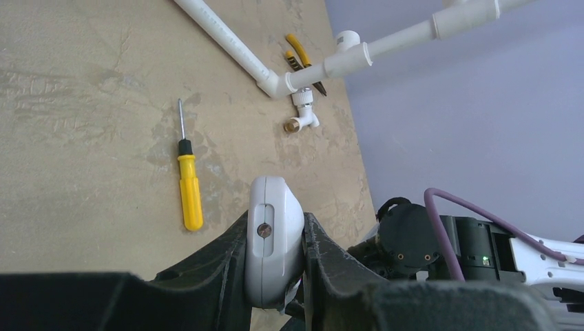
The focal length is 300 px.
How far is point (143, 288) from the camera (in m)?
0.039
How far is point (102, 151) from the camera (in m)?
0.264
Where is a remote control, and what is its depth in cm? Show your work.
Pixel: (274, 241)
Endpoints: (272, 308), (279, 176)
Size in the image = √((279 − 272)² + (308 − 176)²) = 132 px
Actual size ≈ 4.6 cm
Depth = focal length × actual size ÷ size in the image = 300 × 4.6 ÷ 132 = 10.5 cm
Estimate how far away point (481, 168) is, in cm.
73.5
